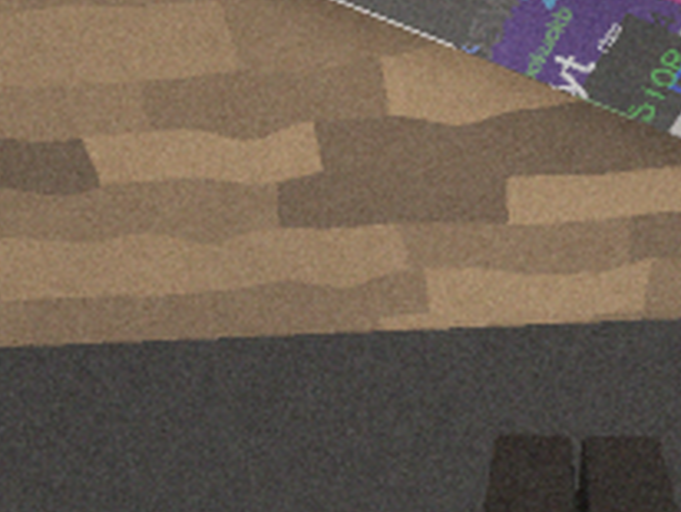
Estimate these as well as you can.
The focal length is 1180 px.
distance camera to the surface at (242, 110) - 31.0 cm
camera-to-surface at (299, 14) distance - 29.0 cm
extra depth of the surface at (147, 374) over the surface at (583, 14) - 136.7 cm
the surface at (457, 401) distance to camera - 162.0 cm
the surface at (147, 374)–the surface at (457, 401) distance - 42.5 cm
